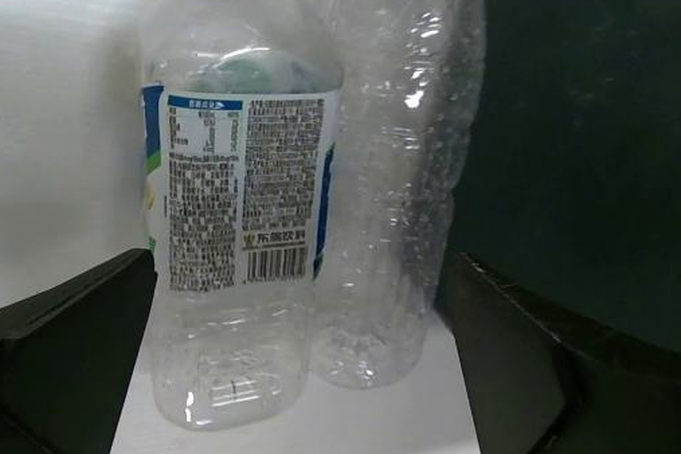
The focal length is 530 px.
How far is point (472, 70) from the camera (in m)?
0.189
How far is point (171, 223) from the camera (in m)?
0.167
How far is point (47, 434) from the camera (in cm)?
9.3
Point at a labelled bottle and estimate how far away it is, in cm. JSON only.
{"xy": [241, 70], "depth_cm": 15.0}
